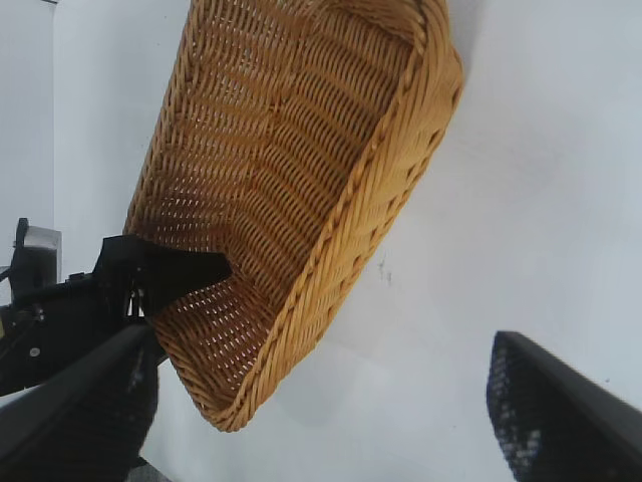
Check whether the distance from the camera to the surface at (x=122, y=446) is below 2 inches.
no
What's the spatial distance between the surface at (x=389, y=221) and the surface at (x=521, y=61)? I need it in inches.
4.5 inches
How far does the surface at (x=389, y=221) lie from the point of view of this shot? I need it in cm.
31.7 centimetres
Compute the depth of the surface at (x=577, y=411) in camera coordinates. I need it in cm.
8.6 centimetres
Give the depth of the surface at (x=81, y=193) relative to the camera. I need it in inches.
24.2 inches
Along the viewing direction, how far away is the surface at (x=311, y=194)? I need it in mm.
366 millimetres
